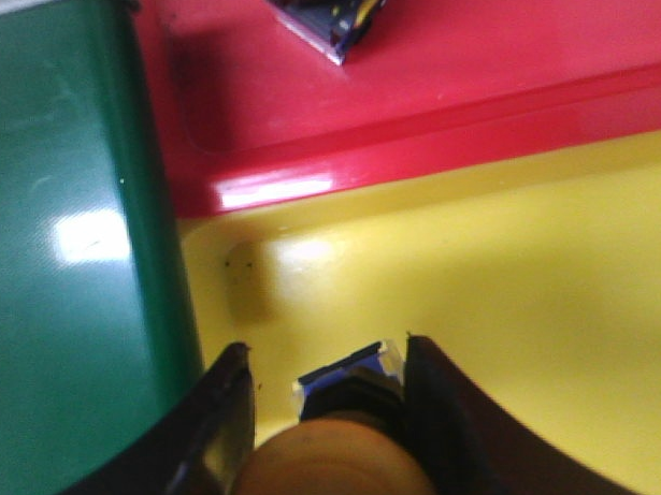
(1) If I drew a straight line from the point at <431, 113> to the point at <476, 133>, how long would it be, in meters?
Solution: Roughly 0.031 meters.
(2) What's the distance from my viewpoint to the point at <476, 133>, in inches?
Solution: Roughly 6.6 inches.
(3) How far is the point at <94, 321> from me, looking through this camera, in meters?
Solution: Roughly 0.149 meters.
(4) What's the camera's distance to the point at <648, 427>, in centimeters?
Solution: Roughly 20.2 centimeters.
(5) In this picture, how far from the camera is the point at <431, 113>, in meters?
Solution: Roughly 0.195 meters.
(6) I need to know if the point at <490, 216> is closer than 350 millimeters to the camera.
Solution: Yes.
